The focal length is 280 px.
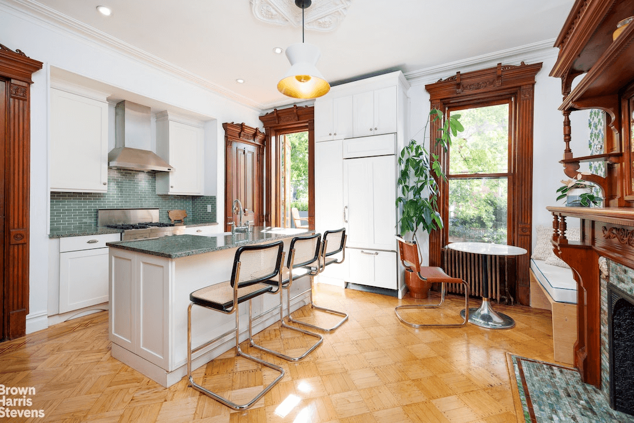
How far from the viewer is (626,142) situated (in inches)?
64.4

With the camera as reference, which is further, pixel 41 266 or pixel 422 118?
pixel 422 118

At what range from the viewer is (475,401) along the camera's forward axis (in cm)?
173

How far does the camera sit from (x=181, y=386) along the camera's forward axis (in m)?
1.87

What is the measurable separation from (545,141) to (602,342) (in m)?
2.42

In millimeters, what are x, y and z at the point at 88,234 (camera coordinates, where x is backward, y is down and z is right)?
(-3018, 240, -2434)

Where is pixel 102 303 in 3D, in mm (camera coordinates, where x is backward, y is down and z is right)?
(-3186, 1031, -2417)

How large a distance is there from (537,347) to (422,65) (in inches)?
135

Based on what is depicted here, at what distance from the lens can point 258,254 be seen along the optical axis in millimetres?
1810

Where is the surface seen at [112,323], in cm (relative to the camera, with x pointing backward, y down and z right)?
(-217, 85, -157)

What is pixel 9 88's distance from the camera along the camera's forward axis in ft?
8.14

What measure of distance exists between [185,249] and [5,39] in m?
2.69

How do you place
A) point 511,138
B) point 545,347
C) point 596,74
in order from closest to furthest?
point 596,74
point 545,347
point 511,138

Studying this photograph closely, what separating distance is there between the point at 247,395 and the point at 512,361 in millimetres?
1963

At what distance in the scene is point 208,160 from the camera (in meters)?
4.68

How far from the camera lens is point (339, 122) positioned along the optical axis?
4.12 m

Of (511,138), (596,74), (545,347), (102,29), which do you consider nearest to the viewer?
(596,74)

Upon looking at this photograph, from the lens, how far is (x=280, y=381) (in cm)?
194

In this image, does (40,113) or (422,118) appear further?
(422,118)

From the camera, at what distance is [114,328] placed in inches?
85.3

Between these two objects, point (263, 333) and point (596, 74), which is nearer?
point (596, 74)

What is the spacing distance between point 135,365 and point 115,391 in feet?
0.77

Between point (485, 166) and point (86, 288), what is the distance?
4947 mm
